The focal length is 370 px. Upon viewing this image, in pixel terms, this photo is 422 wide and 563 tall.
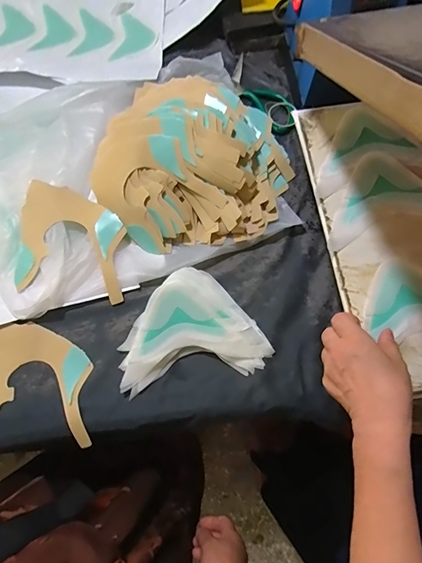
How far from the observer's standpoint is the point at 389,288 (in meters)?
0.444

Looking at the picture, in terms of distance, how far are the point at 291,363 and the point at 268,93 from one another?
0.451 m

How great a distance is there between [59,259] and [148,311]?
0.156 metres

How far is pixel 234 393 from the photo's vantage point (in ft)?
1.728

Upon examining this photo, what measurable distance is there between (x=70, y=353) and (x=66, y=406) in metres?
0.076

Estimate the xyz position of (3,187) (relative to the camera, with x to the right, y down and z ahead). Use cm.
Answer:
(-34.2, -15.5, 61.2)

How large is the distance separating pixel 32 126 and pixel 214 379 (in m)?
0.511

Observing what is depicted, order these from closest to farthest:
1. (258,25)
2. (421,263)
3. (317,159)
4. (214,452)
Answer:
(421,263)
(317,159)
(258,25)
(214,452)

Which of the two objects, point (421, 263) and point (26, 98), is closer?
point (421, 263)

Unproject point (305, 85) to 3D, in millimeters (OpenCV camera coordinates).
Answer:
(150, -312, 593)

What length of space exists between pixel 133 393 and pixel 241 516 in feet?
2.959

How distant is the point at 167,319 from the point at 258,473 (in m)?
0.857

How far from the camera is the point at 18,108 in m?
0.628

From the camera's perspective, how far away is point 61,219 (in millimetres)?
572

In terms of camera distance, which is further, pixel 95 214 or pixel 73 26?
pixel 73 26

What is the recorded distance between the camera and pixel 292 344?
542mm

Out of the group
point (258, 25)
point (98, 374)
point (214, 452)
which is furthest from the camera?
point (214, 452)

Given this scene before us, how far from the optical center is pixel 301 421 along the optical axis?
1163 millimetres

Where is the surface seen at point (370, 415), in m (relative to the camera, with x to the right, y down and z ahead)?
(0.144, 0.120, 0.335)

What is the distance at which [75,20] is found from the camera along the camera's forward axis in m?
0.693

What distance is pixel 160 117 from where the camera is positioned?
54.1 cm

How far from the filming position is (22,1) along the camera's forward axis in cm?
71.4

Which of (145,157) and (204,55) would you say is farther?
(204,55)
